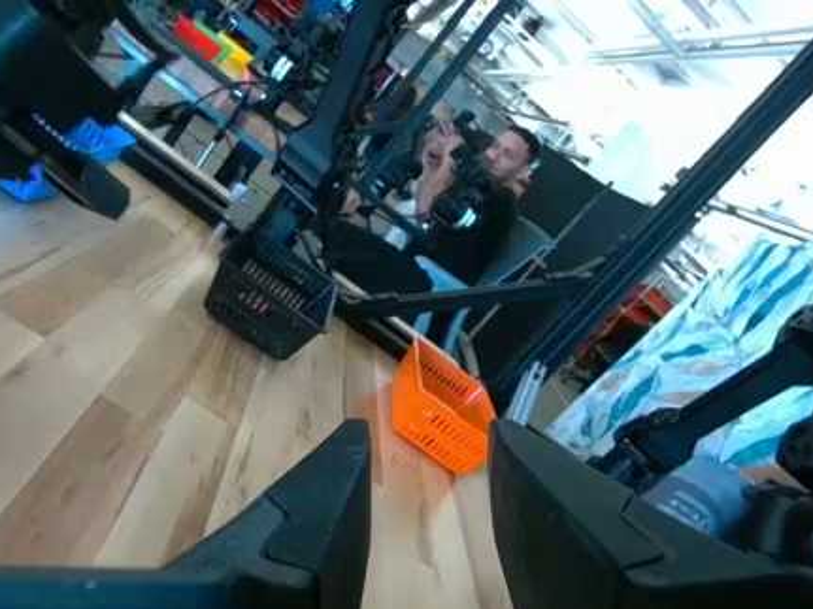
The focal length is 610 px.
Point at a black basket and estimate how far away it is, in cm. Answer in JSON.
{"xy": [270, 298], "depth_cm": 52.8}
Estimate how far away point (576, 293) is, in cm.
76.3
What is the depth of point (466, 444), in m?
0.609
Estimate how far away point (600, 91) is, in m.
4.218
